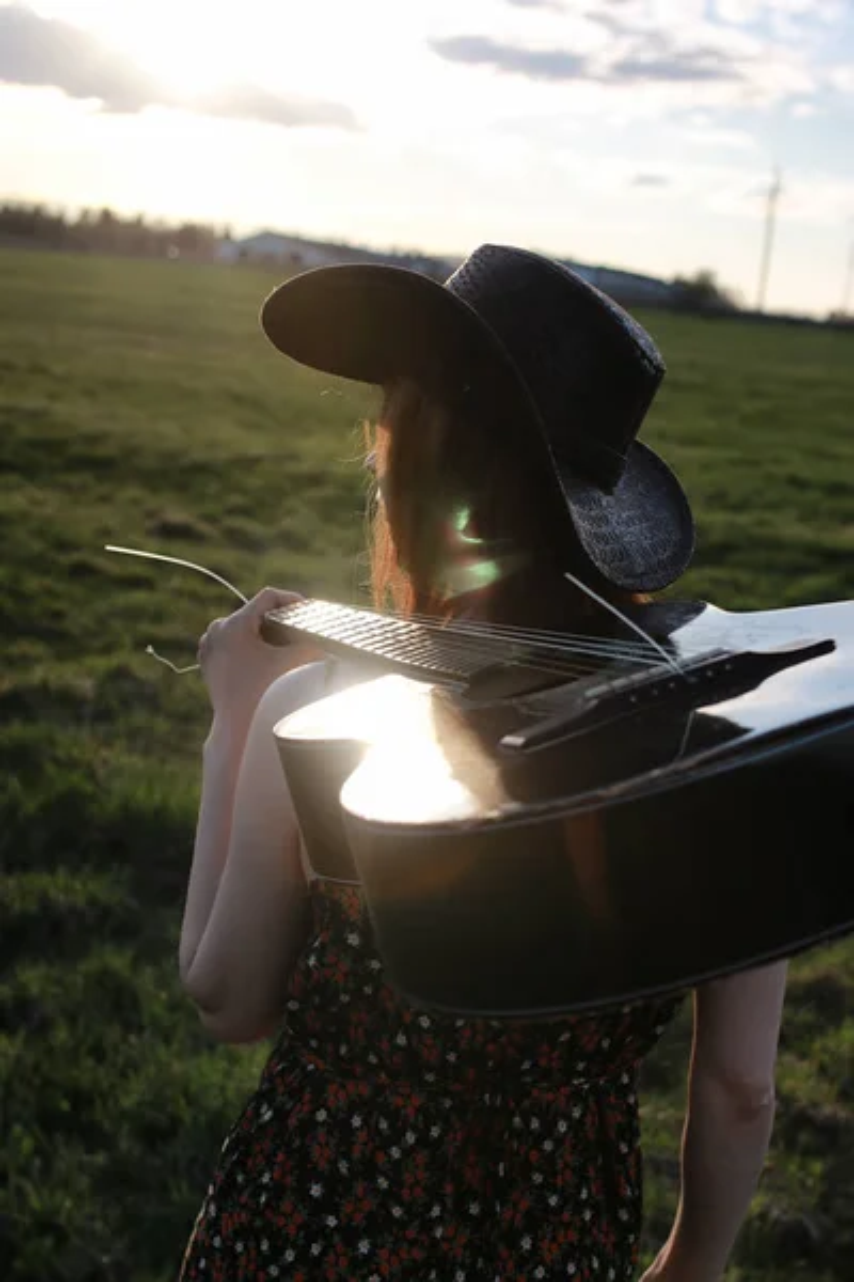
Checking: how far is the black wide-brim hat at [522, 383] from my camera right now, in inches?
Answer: 65
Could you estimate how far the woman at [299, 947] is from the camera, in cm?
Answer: 176
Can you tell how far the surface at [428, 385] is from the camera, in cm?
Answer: 172
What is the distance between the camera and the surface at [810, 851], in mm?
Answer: 1437
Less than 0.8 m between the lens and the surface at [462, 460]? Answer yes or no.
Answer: No
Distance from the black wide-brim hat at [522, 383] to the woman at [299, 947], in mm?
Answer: 472
